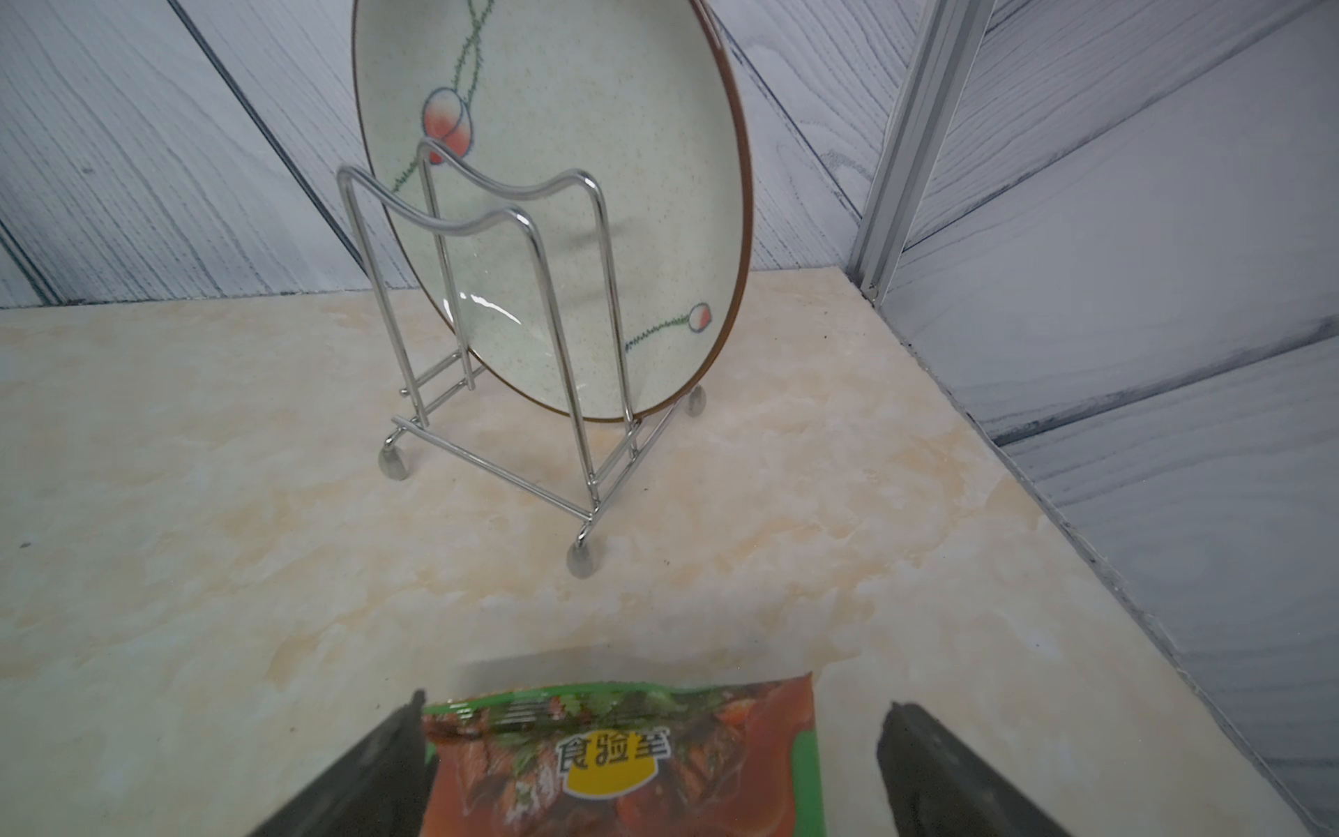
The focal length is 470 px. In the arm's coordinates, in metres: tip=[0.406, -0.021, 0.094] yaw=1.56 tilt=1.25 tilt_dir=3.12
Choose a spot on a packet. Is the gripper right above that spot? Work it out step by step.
Packet: at (623, 768)
Where the gripper would land: (658, 769)
Offset right in the picture: about -0.009 m
Offset up in the picture: about 0.001 m
Picture right, in the arm's axes = (cos(yaw), sin(yaw)) = (cos(1.56), sin(1.56)) = (0.011, 1.000)
Picture up, in the arm's axes = (-sin(yaw), cos(yaw)) = (-1.000, 0.011)
Move = offset right * picture right + offset up * picture up = -0.009 * (0.011, 1.000) + 0.001 * (-1.000, 0.011) = (-0.001, -0.009) m
Goal = tip + move = (0.406, -0.021) + (-0.001, -0.009) = (0.405, -0.030) m
Length of the move = sqrt((-0.001)^2 + (-0.009)^2) = 0.009 m
Lined up (within 0.02 m)? 0.009 < 0.02, so yes
